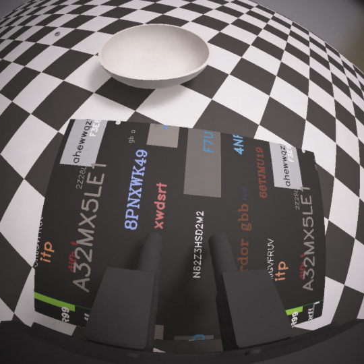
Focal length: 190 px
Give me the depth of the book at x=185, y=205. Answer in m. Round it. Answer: 0.14 metres.
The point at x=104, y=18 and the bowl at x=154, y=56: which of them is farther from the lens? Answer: The point at x=104, y=18.
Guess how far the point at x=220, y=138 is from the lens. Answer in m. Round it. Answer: It's 0.16 metres away.
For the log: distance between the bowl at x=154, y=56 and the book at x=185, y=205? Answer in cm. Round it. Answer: Estimated: 19 centimetres.
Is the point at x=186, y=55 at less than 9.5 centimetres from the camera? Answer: No.
